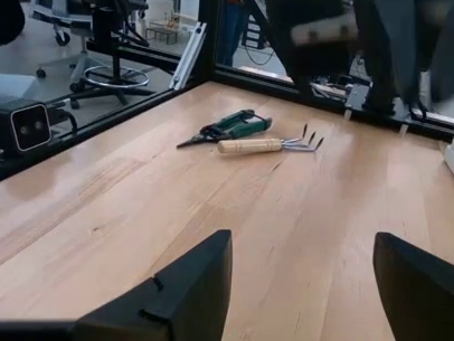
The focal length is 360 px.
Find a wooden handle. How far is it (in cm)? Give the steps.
Position in the image: (251, 144)
Edges: (218, 145), (281, 145)
Size in pixels = 281 - 218 = 63 px
Actual size ≈ 8.9 cm
Distance = focal length · actual size / size in pixels = 360 · 8.9 / 63 = 50.9 cm
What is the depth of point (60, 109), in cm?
42.3
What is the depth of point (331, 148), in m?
0.557
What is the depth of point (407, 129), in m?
0.679
